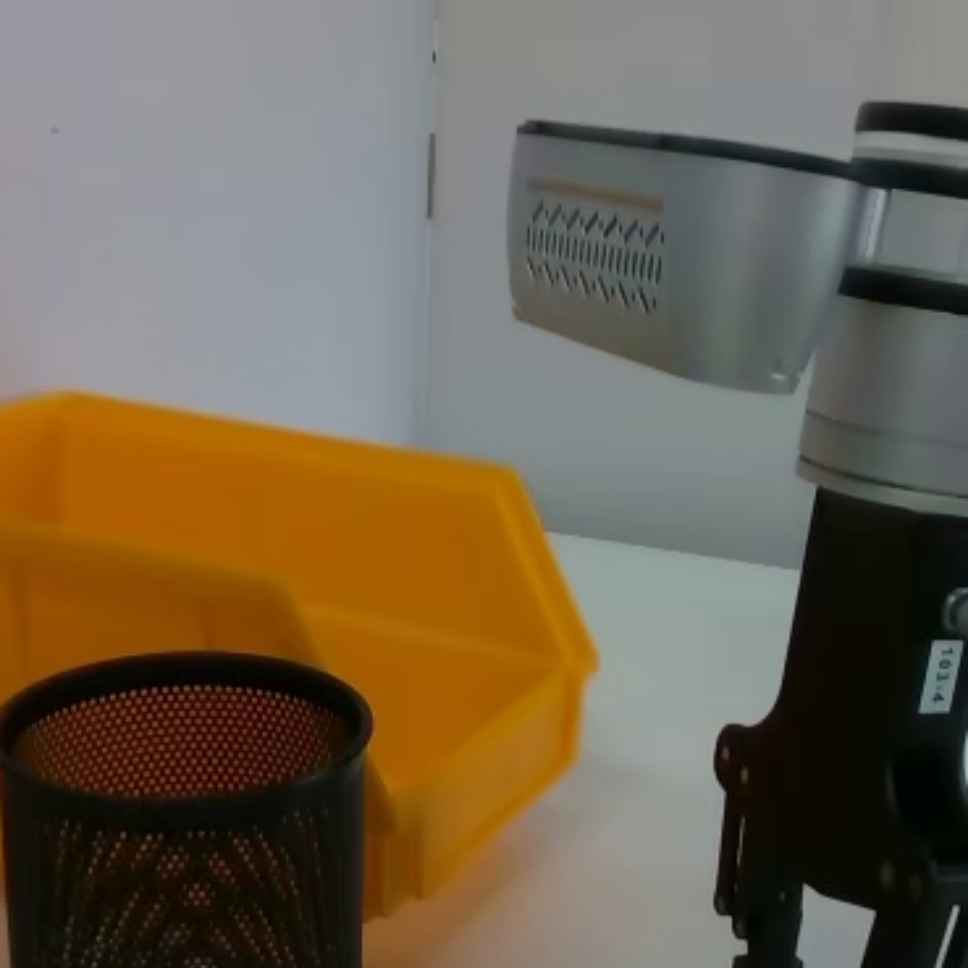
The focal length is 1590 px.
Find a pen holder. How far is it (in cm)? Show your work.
Location: (140, 819)
Endpoints: (13, 947), (360, 917)
Apparent span = √((360 - 13)² + (947 - 917)²) = 348 px
Real span ≈ 7.5 cm
Depth = focal length × real span / apparent span = 1590 × 7.5 / 348 = 34.3 cm
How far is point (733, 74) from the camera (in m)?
0.79
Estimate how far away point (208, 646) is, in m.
0.42
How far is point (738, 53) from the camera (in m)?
0.79
